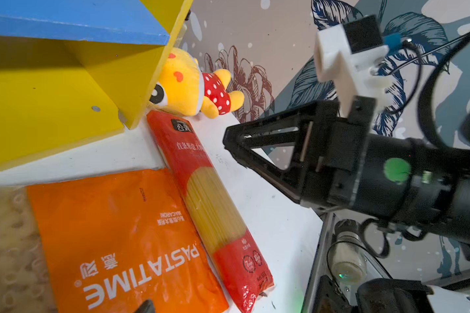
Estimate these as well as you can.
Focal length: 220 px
Which side of centre would the orange macaroni bag located at (122, 244) appear on in a copy of this photo wrongly mirrored left-to-right once, right or left? Format: JSON
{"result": "right"}
Suppose two copies of the orange macaroni bag located at (122, 244) slid sideways at the same speed in opposite directions. Which way, right or left, is the one that exits the photo first going? Format: JSON
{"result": "left"}
